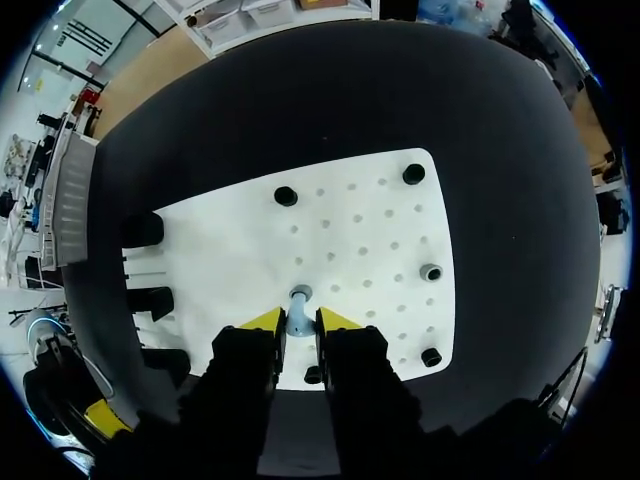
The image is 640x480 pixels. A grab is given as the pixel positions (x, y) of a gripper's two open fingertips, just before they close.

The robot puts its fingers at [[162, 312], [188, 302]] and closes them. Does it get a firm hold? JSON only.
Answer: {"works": true}

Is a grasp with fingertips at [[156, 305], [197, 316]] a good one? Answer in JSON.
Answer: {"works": true}

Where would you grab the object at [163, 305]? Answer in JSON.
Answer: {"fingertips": [[161, 272], [184, 326]]}

